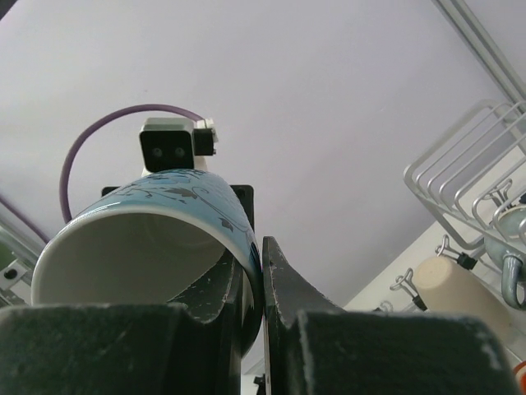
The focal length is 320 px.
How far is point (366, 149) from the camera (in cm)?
72.4
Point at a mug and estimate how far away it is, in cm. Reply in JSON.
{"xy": [154, 234], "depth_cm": 17.4}
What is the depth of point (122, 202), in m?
0.10
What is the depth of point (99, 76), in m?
0.66
